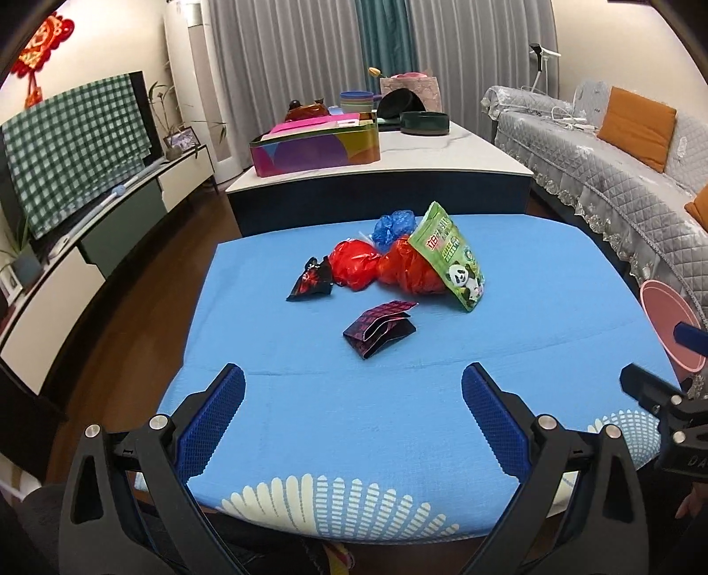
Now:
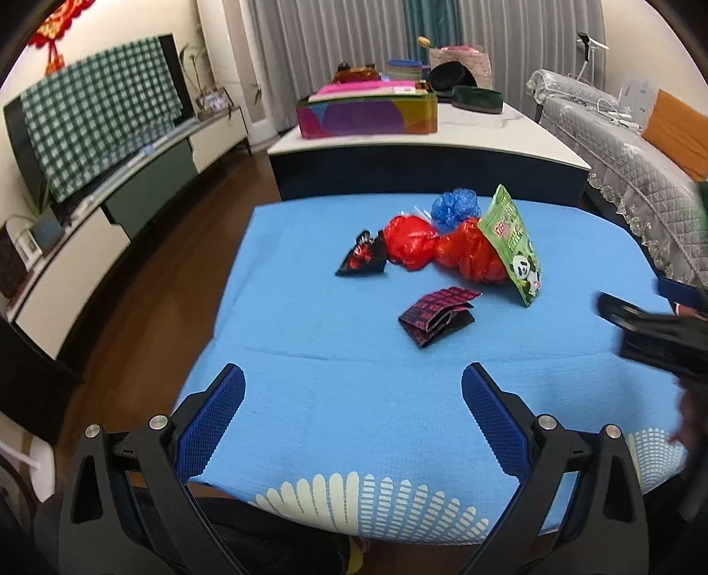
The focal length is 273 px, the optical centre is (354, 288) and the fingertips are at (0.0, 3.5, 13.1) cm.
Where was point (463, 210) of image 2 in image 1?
[400, 229]
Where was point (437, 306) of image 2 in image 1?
[374, 318]
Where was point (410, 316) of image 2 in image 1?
[352, 330]
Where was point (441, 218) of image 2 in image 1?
[381, 239]
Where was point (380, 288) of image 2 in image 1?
[327, 308]
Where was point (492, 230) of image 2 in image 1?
[424, 244]
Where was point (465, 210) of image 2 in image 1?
[402, 229]
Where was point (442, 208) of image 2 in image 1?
[381, 230]
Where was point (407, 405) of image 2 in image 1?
[354, 410]
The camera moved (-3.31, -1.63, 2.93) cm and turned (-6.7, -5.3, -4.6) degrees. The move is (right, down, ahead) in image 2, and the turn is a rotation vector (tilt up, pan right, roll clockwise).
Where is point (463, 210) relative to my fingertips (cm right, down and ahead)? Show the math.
Match in image 1: (400, 229)
Lens distortion: too large to triangulate
Depth ≈ 31.2 cm
Right of the camera ≈ 13.6 cm
Down from the camera ≈ -9.8 cm
Offset = (right, down, depth) - fingertips = (13.6, -9.8, 31.2) - (0.0, 3.5, 13.1) = (13.6, -13.3, 18.1) cm
Between the fingers? no
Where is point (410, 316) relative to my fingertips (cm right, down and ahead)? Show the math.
Match in image 1: (352, 330)
Lens distortion: small
With the camera's turn undone = (352, 330) rotated by (6.7, 5.3, 4.6) degrees = (375, 299)
Shift in x = 375 - 410 = -35 px
Pixels from centre = 375 - 354 = 21 px
Depth = (focal length * move right - pixels from centre * move ahead) / shift = (273 * (-3.31) - 21 * 2.93) / (-35) = (-903.63 - 61.53) / (-35) = -965.16 / (-35) = 27.6 cm
Right of the camera ≈ 5.8 cm
Down from the camera ≈ 2.9 cm
Offset = (right, down, depth) - fingertips = (5.8, 2.9, 27.6) - (0.0, 3.5, 13.1) = (5.8, -0.6, 14.5) cm
Between the fingers? no
